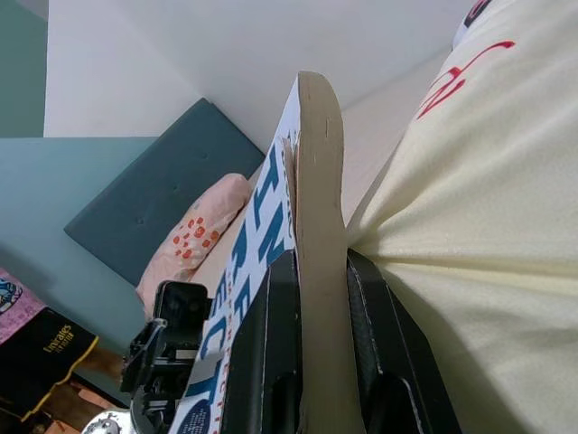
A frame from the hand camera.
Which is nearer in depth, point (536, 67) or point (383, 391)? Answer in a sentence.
Checking point (536, 67) against point (383, 391), the one with less depth is point (383, 391).
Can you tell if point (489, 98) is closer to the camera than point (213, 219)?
Yes.
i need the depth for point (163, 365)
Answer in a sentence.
In camera coordinates, point (163, 365) has a depth of 28.5cm.
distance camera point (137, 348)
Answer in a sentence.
The range from the camera to point (137, 348) is 28.3cm.
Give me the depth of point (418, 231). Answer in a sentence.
Point (418, 231) is at a depth of 10.7cm.
